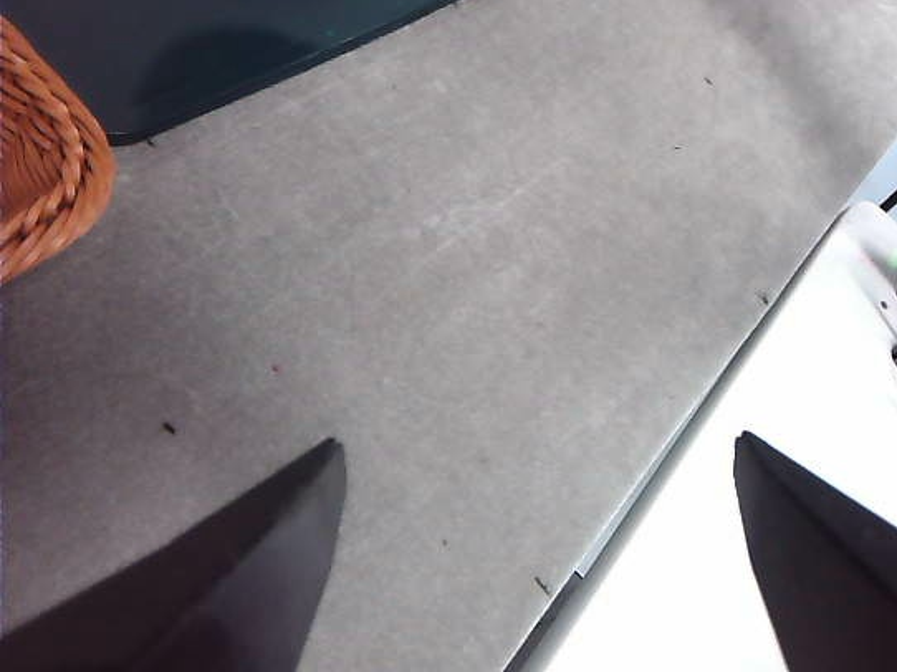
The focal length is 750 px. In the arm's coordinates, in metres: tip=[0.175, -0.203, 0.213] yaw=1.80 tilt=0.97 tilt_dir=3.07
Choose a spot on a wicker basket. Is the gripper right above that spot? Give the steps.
Wicker basket: pixel (57, 159)
Going straight down, the gripper lands at: (334, 615)
Offset right in the image ~ -0.117 m
Offset up in the image ~ 0.119 m
Image right, in the arm's axes = (cos(yaw), sin(yaw)) = (cos(1.80), sin(1.80)) = (-0.227, 0.974)
Image up, in the arm's axes = (-sin(yaw), cos(yaw)) = (-0.974, -0.227)
Move = offset right * image right + offset up * image up = -0.117 * (-0.227, 0.974) + 0.119 * (-0.974, -0.227) = (-0.089, -0.141) m
Goal = tip + move = (0.175, -0.203) + (-0.089, -0.141) = (0.086, -0.344) m
Distance to move = sqrt((-0.089)**2 + (-0.141)**2) = 0.167 m
Lined up (within 0.02 m)? 0.167 >= 0.02, so no
